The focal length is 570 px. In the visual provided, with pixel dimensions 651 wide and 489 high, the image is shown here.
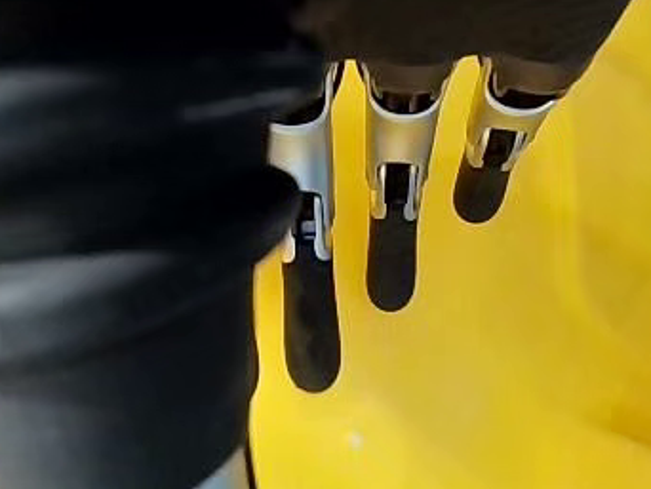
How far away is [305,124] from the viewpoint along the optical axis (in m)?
0.122

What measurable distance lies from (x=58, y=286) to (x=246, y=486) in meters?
0.035

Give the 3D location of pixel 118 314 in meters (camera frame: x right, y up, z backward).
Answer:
(-0.018, -0.006, -0.051)

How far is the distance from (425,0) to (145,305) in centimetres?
4.8

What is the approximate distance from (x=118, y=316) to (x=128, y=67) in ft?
0.068

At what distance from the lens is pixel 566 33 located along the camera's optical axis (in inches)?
3.28

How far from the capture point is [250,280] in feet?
0.201

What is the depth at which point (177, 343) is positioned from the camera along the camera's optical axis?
56 millimetres

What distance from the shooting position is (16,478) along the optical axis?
5.6 cm

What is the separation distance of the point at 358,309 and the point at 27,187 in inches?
5.56

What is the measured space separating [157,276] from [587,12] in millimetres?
67

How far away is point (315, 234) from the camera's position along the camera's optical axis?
14.6 centimetres

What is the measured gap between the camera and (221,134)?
0.178ft

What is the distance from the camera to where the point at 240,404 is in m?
0.065

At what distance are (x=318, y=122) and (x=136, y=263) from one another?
0.261 feet

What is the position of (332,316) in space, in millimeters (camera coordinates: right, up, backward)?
(2, -20, -156)

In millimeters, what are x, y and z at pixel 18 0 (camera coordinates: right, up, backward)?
(-21, 17, -41)

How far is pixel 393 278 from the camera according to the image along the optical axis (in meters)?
0.165
